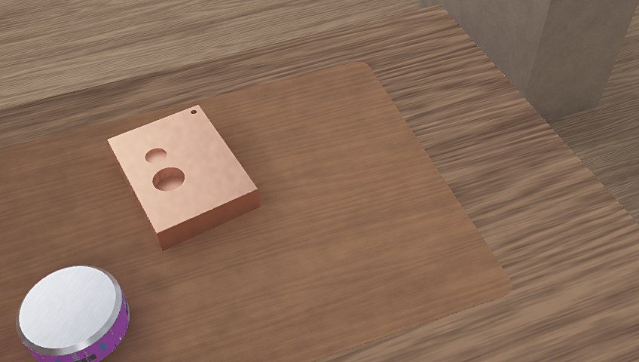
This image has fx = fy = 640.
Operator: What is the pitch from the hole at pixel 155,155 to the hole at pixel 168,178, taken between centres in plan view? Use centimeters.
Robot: 3.7 cm
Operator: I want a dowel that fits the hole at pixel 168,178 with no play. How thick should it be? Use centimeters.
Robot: 3.1 cm
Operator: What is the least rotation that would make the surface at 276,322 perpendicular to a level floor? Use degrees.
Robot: 90 degrees
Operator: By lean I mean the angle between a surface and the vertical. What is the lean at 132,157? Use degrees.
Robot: 90 degrees
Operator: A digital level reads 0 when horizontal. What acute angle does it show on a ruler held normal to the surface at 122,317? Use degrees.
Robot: 0 degrees
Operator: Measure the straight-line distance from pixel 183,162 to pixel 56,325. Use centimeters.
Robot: 20.0 cm
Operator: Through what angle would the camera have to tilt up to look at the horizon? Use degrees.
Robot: 48 degrees
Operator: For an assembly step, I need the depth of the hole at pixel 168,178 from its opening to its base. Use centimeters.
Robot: 1.2 cm
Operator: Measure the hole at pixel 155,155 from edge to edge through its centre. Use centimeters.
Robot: 2.2 cm
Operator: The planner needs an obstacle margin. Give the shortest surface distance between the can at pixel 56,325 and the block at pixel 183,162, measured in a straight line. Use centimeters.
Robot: 5.5 cm
